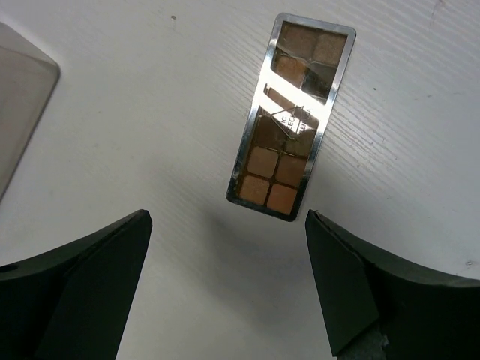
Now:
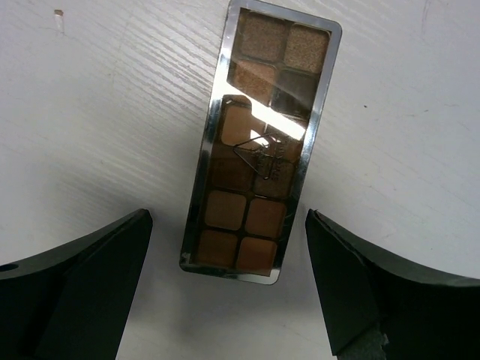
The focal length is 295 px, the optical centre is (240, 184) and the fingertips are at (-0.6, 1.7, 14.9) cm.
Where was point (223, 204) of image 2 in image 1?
[262, 157]
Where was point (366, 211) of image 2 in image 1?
[370, 174]
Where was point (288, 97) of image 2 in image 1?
[312, 81]
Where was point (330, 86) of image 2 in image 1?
[346, 73]
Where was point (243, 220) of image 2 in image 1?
[275, 170]
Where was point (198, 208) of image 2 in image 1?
[244, 158]
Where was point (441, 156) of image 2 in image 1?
[442, 136]
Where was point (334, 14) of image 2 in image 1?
[355, 19]
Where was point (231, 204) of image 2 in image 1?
[267, 158]
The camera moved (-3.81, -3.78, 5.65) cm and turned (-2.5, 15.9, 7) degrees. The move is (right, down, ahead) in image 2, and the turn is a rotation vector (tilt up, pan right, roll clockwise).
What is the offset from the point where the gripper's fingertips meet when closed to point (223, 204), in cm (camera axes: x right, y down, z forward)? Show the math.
Same point in image 1: (262, 157)
Lens distortion: small
With the camera's turn undone = (262, 157) rotated by (2.5, -15.9, -7) degrees = (175, 146)
Parallax in y = 146 − 204 = -58 px
Pixels from centre = 146 − 184 = -38 px
Depth = (focal length × move down − pixels from centre × move ahead) / parallax = (295 × (-3.78) − (-38) × 5.65) / (-58) = (-1115.1 − (-214.7)) / (-58) = -900.4 / (-58) = 15.5 cm
Right of the camera = (x − centre x) × depth / focal length = (223 − 240) × 15.5 / 295 = -0.9 cm
Down from the camera = (y − centre y) × depth / focal length = (204 − 184) × 15.5 / 295 = 1.1 cm
Offset = (right, down, depth) − fingertips = (-0.9, 1.1, 15.5) − (-0.6, 1.7, 14.9) = (-0.3, -0.6, 0.6) cm
Is that point where the fingertips would close? maybe
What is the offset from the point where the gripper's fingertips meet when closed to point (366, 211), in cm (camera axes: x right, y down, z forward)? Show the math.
Same point in image 1: (370, 174)
Lens distortion: small
With the camera's turn undone = (370, 174) rotated by (2.5, -15.9, -7) degrees = (279, 152)
Parallax in x = 279 − 366 = -87 px
Pixels from centre = 279 − 240 = 39 px
Depth = (focal length × move right − pixels from centre × move ahead) / parallax = (295 × (-3.81) − 39 × 5.65) / (-87) = (-1123.95 − 220.35) / (-87) = -1344.3 / (-87) = 15.5 cm
Right of the camera = (x − centre x) × depth / focal length = (366 − 240) × 15.5 / 295 = 6.6 cm
Down from the camera = (y − centre y) × depth / focal length = (211 − 184) × 15.5 / 295 = 1.4 cm
Offset = (right, down, depth) − fingertips = (6.6, 1.4, 15.5) − (-0.6, 1.7, 14.9) = (7.2, -0.3, 0.6) cm
Is that point where the fingertips would close? no
